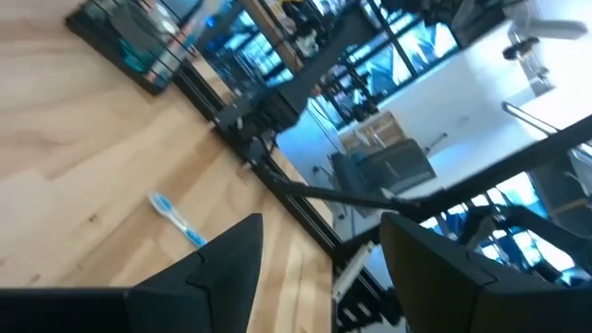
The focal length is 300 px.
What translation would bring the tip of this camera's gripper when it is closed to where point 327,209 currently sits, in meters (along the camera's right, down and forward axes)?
(0.075, 0.095, 0.743)

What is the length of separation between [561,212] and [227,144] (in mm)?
6177

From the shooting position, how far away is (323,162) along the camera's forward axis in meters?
3.66

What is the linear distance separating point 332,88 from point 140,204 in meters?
1.86

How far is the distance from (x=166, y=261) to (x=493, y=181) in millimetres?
584

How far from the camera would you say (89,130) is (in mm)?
359

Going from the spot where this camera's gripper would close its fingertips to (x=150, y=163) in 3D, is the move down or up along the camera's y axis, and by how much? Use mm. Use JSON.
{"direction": "up", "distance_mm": 27}

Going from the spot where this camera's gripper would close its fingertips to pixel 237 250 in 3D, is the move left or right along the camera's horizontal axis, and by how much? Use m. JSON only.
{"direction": "left", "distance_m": 0.025}

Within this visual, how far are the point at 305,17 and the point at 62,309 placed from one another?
1.90 m

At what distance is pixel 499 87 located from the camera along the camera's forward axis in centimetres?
401.4

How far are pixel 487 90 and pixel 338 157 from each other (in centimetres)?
279.3

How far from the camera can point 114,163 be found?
0.36 meters

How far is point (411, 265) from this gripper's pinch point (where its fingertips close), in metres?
0.04

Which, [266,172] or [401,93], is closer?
[266,172]

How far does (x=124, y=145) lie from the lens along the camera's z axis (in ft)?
1.28

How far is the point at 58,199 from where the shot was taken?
0.29 metres

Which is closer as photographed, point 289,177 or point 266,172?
point 266,172

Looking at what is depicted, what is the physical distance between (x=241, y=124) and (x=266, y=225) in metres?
0.20

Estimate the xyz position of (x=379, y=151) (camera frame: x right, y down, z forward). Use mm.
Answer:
(808, -179, 2960)

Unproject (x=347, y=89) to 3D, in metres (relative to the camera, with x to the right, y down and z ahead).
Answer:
(0.349, -0.565, 2.115)

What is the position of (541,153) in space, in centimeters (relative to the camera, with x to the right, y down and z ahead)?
(44.7, -3.0, 54.3)

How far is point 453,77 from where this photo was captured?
163.91 inches

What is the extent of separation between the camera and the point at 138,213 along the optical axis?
35.3cm

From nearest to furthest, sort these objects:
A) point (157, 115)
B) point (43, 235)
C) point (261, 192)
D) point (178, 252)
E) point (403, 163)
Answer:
point (43, 235), point (178, 252), point (157, 115), point (261, 192), point (403, 163)

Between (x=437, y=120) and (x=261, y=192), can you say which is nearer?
(x=261, y=192)

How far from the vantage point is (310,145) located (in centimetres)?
369.5

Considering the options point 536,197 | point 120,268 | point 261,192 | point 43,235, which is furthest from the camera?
point 536,197
